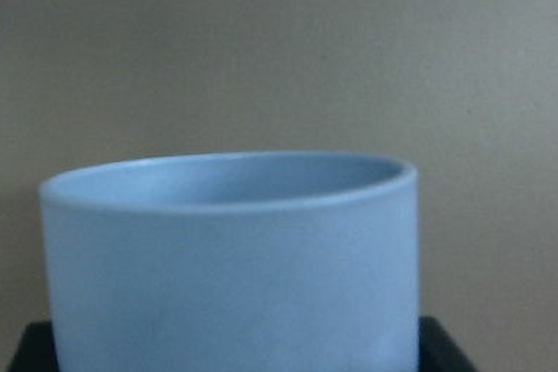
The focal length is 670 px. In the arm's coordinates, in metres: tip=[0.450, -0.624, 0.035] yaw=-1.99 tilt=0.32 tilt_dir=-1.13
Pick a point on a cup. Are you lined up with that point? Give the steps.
Cup: at (234, 291)
Where the gripper would land: (230, 349)
Error right in the picture ~ -0.012 m
Error up in the picture ~ 0.020 m
Picture right, in the arm's axes = (cos(yaw), sin(yaw)) = (cos(-1.99), sin(-1.99)) = (-0.407, -0.913)
Picture up, in the arm's axes = (-sin(yaw), cos(yaw)) = (0.913, -0.407)
Move = error right * picture right + error up * picture up = -0.012 * (-0.407, -0.913) + 0.020 * (0.913, -0.407) = (0.023, 0.003) m
New position = tip + move = (0.450, -0.624) + (0.023, 0.003) = (0.473, -0.621) m
Distance to move = sqrt(0.023**2 + 0.003**2) = 0.023 m
Lined up (within 0.02 m)? 0.023 >= 0.02, so no
